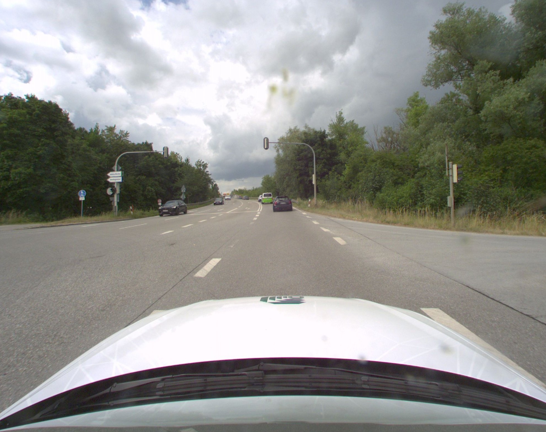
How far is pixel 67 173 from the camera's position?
83.4 feet

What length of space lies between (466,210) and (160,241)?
52.8 feet

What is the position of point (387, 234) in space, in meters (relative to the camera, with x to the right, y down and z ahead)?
(4.34, 0.67, 10.18)

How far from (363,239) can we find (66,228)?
689 inches

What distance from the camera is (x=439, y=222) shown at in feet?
42.1

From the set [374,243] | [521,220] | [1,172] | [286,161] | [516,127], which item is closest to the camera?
[374,243]

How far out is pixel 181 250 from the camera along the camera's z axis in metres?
7.86

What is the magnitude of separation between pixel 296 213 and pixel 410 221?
9.03 meters

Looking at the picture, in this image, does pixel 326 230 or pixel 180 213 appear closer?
pixel 326 230

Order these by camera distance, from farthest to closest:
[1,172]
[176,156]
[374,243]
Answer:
1. [176,156]
2. [1,172]
3. [374,243]

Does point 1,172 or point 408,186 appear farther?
point 1,172

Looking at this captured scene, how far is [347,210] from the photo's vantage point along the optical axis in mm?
20272

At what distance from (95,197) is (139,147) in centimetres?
1793

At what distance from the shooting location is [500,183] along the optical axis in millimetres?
16752

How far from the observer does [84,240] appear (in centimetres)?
1056

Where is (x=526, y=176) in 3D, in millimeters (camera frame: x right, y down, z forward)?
(14033, -2191, 14440)

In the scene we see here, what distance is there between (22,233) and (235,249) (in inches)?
563

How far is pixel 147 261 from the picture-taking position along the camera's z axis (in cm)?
663

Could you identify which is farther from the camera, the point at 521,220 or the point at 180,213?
the point at 180,213

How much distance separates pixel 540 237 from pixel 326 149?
27.6m

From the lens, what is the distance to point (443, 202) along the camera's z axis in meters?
14.2

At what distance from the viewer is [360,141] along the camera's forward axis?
35.6 m

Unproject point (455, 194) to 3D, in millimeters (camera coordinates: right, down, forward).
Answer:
(9950, -1182, 14404)
